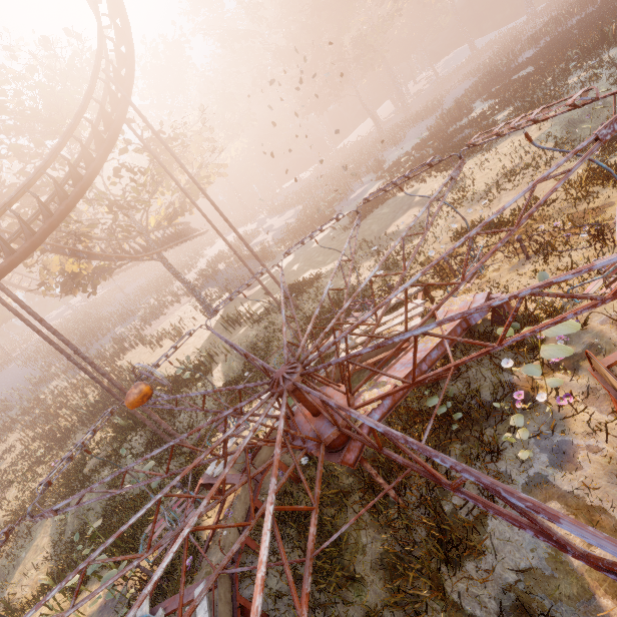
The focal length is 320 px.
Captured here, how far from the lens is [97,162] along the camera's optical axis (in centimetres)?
1212

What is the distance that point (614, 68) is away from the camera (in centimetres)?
1497

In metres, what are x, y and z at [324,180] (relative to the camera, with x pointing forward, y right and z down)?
(48.91, 2.33, -19.37)

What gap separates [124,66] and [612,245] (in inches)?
690

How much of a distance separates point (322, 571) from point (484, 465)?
3413 millimetres

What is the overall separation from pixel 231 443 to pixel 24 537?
13482 millimetres

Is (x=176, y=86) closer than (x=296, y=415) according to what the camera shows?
No

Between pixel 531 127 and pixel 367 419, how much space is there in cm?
1775

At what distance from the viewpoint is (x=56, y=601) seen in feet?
32.8

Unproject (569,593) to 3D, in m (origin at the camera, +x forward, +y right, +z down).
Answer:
(3.85, 3.13, 3.42)

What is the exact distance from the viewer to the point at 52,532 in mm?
14063

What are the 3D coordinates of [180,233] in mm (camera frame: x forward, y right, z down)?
(30077, -12025, -7014)

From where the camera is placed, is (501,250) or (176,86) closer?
(501,250)

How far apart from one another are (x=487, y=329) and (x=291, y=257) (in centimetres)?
2059

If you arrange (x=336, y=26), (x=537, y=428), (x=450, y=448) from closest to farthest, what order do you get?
(x=537, y=428)
(x=450, y=448)
(x=336, y=26)

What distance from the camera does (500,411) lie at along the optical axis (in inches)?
231

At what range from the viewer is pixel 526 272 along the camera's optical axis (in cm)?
811

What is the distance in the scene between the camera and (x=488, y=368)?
6.76 m

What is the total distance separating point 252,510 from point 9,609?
15060 mm

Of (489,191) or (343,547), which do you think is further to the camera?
(489,191)

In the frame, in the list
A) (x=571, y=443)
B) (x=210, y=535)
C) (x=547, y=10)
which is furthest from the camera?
(x=547, y=10)

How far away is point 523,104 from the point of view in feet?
60.2

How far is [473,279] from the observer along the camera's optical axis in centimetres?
703
